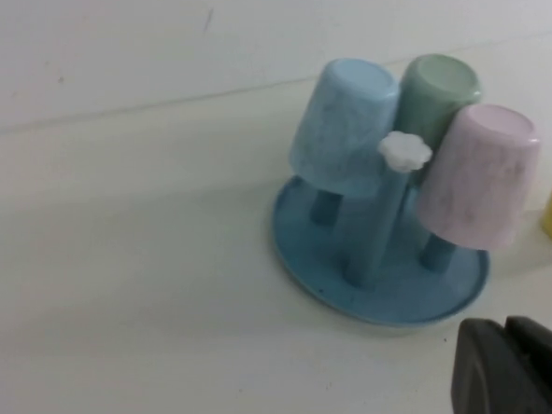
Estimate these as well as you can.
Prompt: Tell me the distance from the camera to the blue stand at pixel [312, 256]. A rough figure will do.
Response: 47 cm

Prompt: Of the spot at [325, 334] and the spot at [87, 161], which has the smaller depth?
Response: The spot at [325, 334]

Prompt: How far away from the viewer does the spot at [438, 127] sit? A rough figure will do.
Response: 42 cm

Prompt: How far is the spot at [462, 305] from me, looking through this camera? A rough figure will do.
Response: 45 cm

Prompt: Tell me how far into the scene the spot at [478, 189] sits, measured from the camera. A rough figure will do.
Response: 38 cm

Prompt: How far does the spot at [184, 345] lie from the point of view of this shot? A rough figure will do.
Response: 40 cm

